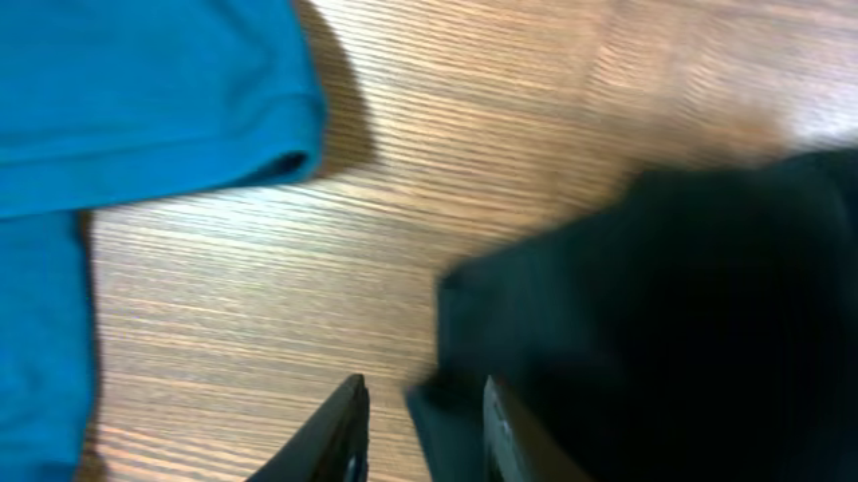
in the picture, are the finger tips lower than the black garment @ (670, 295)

yes

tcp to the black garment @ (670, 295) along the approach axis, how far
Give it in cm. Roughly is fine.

8

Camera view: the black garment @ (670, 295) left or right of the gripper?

right

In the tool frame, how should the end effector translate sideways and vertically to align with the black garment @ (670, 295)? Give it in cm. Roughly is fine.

10 to the right, 3 down

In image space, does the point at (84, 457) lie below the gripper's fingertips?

yes

